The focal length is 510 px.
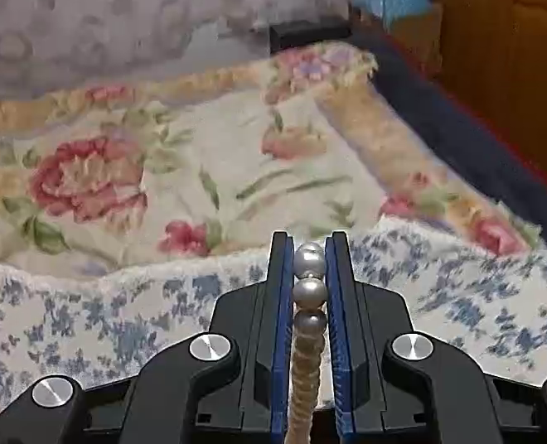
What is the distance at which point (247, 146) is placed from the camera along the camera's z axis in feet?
3.593

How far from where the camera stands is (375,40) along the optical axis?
56.61 inches

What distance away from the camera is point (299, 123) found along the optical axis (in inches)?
44.98

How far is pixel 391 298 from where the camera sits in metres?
0.098

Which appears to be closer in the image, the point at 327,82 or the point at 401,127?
the point at 401,127

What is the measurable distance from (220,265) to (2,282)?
35.8cm

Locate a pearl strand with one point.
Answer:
(303, 374)

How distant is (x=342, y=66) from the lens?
1.312 metres

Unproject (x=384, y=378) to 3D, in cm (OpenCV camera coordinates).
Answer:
(1.8, 2.7, 8.1)

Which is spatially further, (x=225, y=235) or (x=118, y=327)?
(x=225, y=235)

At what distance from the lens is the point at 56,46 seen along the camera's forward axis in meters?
1.779

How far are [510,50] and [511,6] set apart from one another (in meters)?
0.151

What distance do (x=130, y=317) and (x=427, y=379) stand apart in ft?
2.224

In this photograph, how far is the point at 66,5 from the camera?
169.3cm

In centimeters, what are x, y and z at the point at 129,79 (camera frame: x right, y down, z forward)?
(-60.3, -56.8, 199.4)

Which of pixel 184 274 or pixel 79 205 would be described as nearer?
pixel 184 274

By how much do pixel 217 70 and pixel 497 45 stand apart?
962 millimetres

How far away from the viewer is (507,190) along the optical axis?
93.8cm
